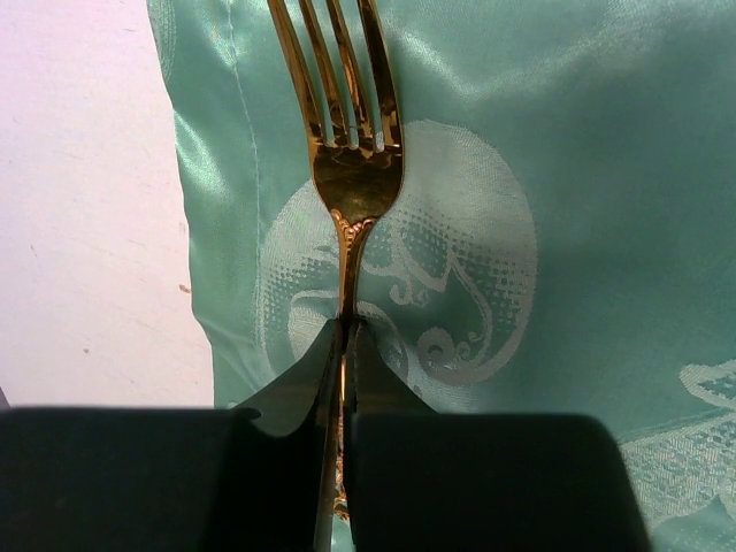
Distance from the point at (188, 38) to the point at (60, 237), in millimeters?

~141 mm

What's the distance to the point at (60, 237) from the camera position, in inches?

~8.4 in

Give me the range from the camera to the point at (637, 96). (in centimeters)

~8.4 cm

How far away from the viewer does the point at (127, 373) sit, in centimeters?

~24.3 cm

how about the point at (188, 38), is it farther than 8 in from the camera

no

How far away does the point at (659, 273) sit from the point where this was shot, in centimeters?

~9.5 cm

